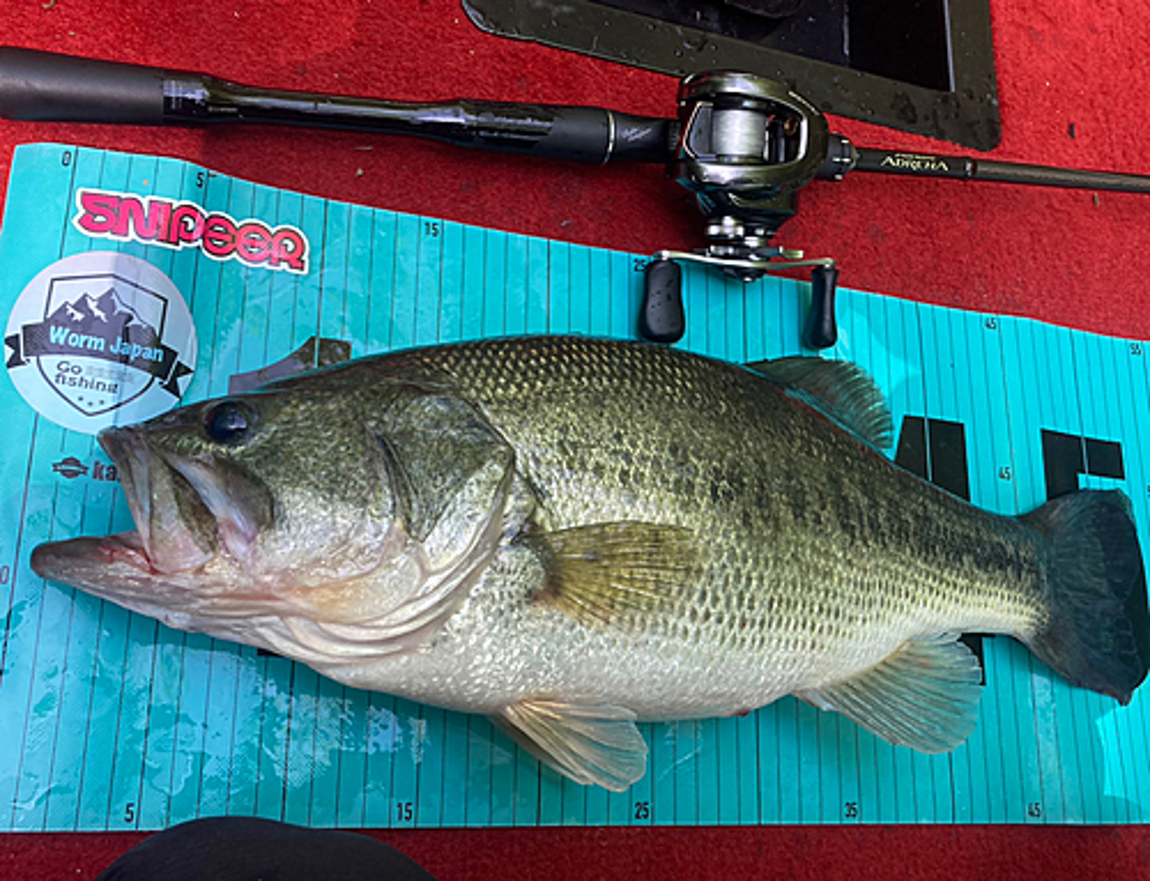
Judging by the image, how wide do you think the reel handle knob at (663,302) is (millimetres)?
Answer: 18 millimetres
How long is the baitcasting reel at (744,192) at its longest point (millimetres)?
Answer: 116 millimetres
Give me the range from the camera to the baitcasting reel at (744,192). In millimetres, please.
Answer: 504 millimetres
